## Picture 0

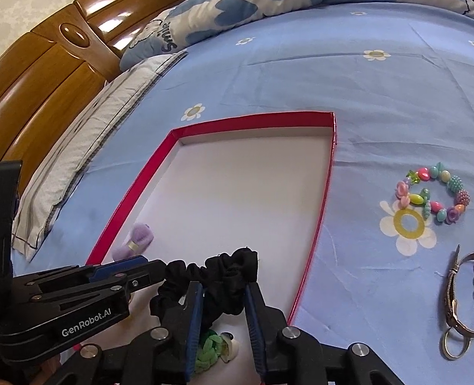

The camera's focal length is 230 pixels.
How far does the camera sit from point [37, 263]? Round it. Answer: That's 32 cm.
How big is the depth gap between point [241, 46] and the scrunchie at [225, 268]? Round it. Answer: Point [241, 46] is farther by 35 cm.
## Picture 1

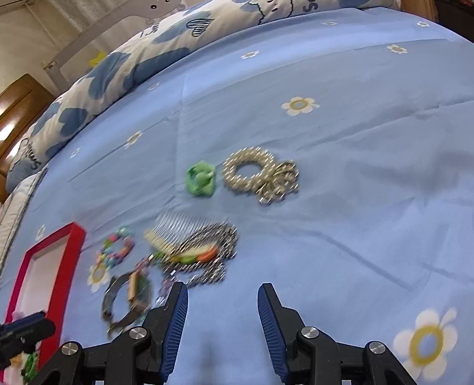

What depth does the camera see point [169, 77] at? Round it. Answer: Looks like 66 cm.
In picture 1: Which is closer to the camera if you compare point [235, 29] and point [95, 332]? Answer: The closer one is point [95, 332].
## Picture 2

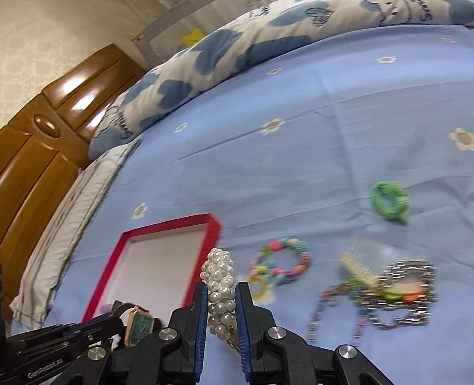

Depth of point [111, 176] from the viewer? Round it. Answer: About 72 cm.
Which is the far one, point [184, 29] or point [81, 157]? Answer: Point [184, 29] is the farther one.
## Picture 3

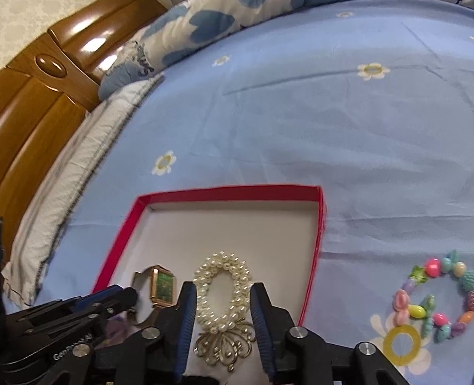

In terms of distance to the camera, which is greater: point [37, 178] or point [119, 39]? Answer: The farther one is point [119, 39].
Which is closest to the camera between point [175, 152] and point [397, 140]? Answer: Should be point [397, 140].
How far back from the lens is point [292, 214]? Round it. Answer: Roughly 18 cm from the viewpoint.
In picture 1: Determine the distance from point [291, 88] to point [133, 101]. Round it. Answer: Straight line: 53 cm.
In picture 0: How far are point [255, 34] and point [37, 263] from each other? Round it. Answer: About 74 cm apart.
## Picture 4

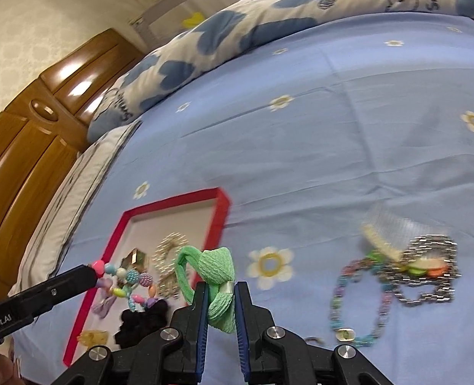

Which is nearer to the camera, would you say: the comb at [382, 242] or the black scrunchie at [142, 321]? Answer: The comb is the nearer one.
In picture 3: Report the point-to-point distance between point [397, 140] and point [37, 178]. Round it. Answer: ~99 cm
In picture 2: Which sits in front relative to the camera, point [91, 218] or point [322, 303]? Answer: The nearer one is point [322, 303].
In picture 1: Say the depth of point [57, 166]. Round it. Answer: 65 cm.
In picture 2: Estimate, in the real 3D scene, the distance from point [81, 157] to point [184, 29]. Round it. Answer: It's about 108 cm.
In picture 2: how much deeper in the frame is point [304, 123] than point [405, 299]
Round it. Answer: My estimate is 24 cm.
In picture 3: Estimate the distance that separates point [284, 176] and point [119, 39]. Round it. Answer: About 126 cm, straight-line.
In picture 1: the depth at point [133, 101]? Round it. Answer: It's 65 cm away.
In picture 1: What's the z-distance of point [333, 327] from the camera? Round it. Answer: It's about 12 cm away.
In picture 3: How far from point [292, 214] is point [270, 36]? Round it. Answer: Close to 47 cm.
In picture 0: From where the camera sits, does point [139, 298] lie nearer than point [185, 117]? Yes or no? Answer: yes
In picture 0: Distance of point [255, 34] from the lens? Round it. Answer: It's 53 cm away.
